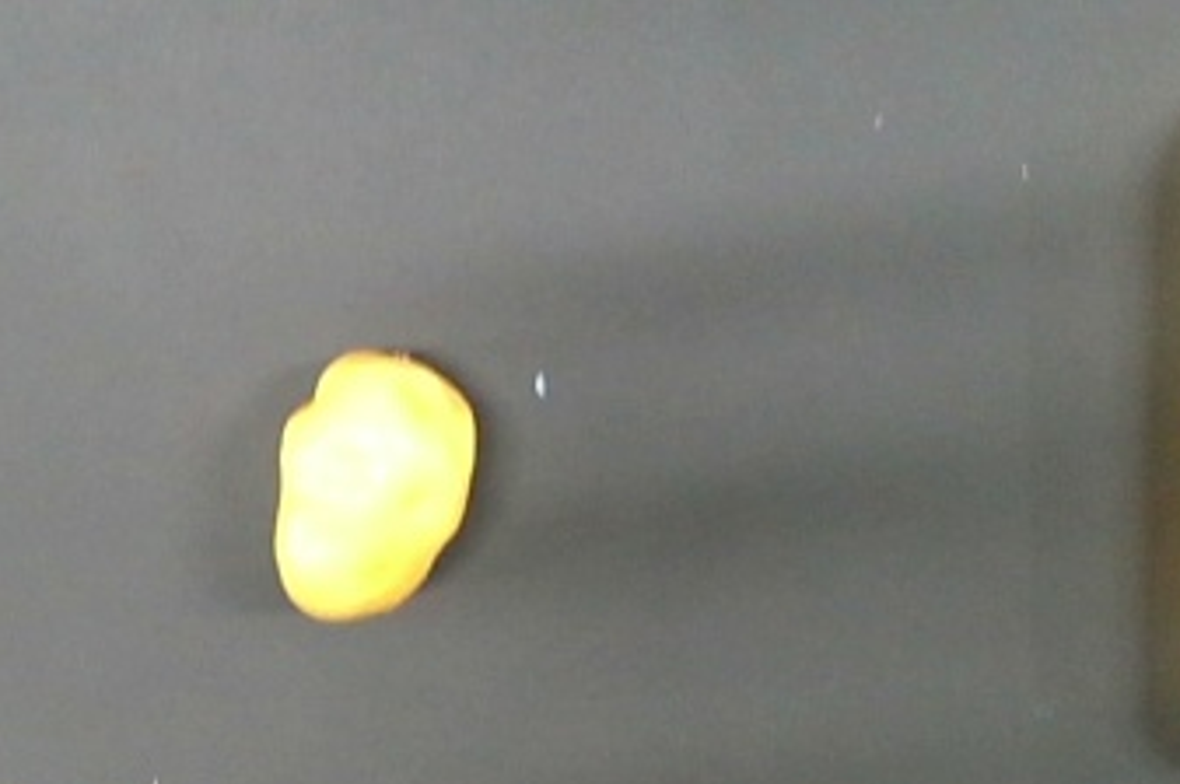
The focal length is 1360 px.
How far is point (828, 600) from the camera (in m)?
0.511
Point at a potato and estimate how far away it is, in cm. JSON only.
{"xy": [372, 488], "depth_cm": 44.4}
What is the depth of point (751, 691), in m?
0.524
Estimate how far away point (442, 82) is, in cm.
45.4
